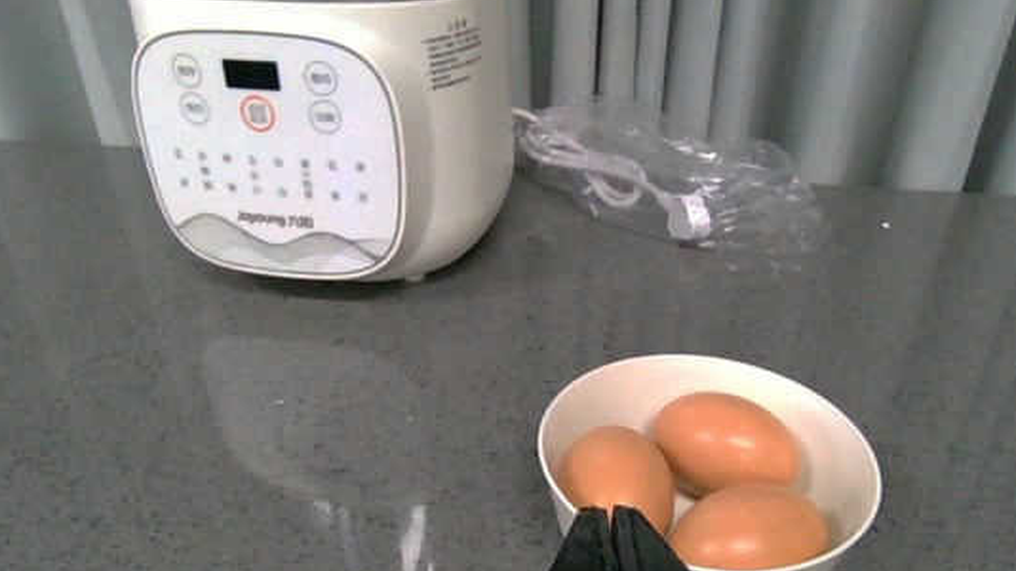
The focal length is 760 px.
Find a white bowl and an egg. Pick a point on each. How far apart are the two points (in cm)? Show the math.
White bowl: pixel (623, 393), depth ≈ 30.8 cm
Egg: pixel (613, 465), depth ≈ 26.5 cm
Difference in the image plane ≈ 2.5 cm
Depth difference = 30.8 - 26.5 = 4.3 cm
Straight-line distance = √(difference in the image plane² + depth difference²) = √(2.5² + 4.3²) = 5.0 cm
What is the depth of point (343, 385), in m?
0.379
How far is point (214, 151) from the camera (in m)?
0.397
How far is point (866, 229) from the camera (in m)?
0.565
